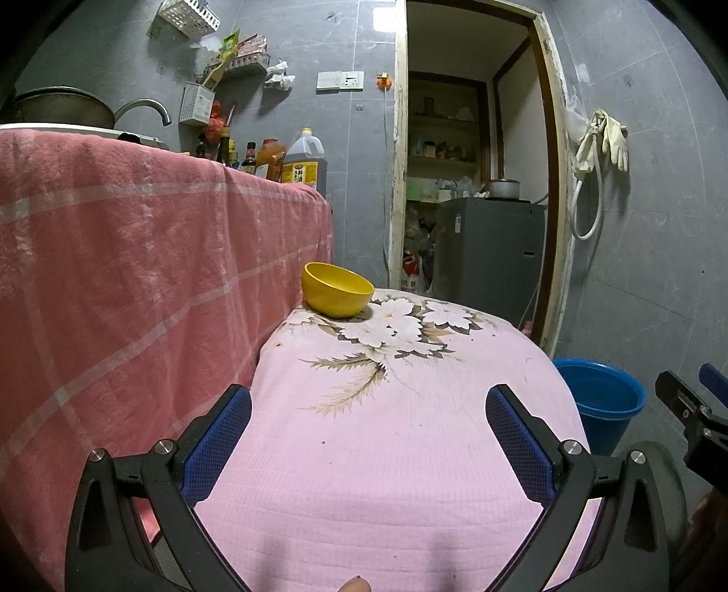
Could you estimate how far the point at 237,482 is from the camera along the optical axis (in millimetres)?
170

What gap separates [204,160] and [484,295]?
1.39 meters

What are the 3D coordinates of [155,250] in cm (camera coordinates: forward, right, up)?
(16.1, -15.5, 4.2)

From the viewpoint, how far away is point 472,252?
1.30 m

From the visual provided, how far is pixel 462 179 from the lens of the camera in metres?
2.07

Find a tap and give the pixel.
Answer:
(143, 102)

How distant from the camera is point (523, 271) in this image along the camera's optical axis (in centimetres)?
132.0

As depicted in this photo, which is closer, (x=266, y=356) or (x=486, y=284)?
(x=266, y=356)

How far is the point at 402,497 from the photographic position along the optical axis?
0.563ft

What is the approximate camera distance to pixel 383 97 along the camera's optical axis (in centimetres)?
79.9

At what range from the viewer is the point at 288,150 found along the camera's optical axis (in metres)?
0.75

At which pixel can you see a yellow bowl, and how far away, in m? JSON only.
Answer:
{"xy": [337, 295], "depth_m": 0.466}

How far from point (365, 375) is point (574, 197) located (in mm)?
975

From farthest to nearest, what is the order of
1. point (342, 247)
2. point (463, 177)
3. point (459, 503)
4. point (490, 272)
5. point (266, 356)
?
point (463, 177) > point (490, 272) > point (342, 247) > point (266, 356) > point (459, 503)

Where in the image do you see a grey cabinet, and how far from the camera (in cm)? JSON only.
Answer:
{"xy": [489, 255], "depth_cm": 130.1}

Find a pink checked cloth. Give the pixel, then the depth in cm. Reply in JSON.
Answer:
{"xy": [137, 283], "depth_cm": 14.5}

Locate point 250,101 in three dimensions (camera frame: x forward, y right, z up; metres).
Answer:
(0.805, -0.451, 0.800)

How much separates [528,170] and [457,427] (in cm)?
177.7

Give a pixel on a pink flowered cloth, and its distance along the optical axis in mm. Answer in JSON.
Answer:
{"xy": [401, 446], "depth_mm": 225}

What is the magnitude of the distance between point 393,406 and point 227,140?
0.90 metres

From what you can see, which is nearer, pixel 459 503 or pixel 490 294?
pixel 459 503

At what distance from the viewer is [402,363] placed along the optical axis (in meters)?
0.36
